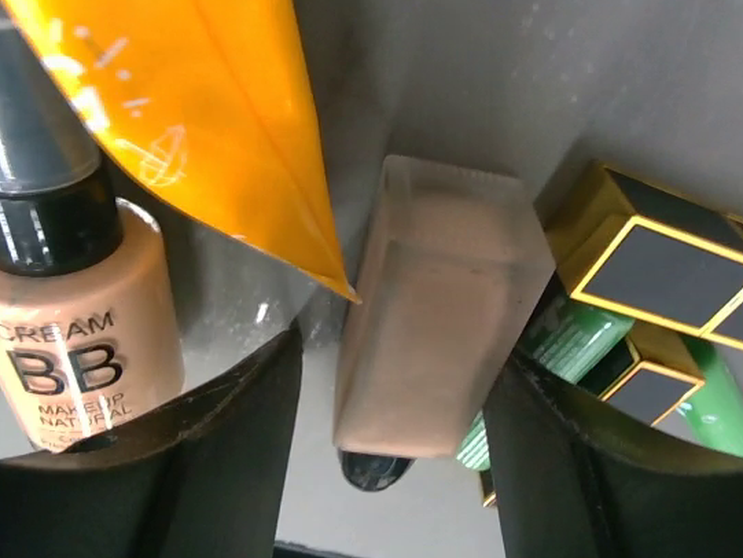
For alignment with the tan bottle at pixel (66, 297), the direction of travel is left.
